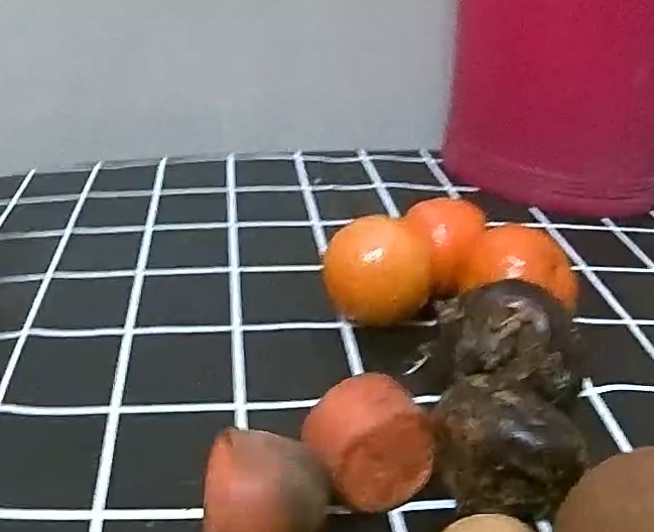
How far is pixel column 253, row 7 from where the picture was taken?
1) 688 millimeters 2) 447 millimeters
2) 447 millimeters
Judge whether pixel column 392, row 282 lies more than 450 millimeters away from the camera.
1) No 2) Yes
1) No
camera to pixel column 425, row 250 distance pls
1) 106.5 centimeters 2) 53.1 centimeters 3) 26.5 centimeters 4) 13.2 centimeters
3) 26.5 centimeters
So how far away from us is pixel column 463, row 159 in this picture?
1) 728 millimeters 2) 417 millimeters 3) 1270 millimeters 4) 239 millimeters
2) 417 millimeters
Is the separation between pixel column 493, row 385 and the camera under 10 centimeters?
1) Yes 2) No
2) No
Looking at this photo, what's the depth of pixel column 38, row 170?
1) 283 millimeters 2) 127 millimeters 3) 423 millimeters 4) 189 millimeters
3) 423 millimeters
